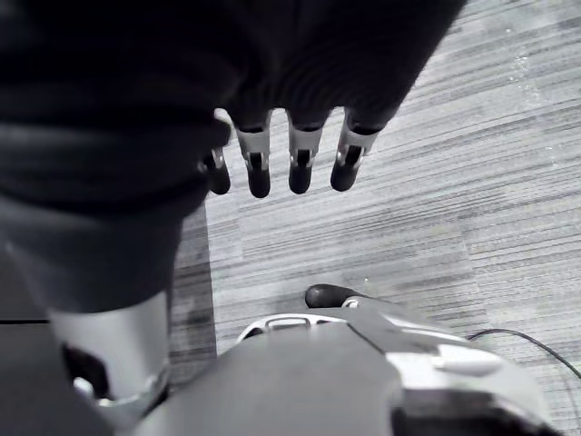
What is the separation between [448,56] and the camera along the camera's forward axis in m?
0.59

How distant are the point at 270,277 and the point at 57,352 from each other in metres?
0.39

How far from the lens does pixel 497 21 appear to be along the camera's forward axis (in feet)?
1.87

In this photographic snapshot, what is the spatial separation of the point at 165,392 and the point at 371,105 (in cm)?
9.8

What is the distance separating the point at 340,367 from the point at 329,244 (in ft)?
1.63

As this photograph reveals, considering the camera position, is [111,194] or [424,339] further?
[424,339]

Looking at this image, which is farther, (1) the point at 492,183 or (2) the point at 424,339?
(1) the point at 492,183

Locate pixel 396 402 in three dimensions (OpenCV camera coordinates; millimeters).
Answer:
(39, 61, 96)

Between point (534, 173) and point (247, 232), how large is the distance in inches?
23.23

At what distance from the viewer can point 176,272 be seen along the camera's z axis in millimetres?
682

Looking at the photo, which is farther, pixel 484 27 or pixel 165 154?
pixel 484 27

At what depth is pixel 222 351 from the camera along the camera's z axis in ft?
2.00

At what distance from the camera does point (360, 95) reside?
0.246 feet

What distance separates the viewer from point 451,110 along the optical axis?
57.2cm

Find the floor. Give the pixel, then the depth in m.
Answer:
(428, 208), 0.555 m

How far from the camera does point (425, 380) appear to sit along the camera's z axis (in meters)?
0.11

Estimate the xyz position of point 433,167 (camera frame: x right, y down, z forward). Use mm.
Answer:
(308, -128, 565)

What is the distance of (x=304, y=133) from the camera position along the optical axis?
0.386ft
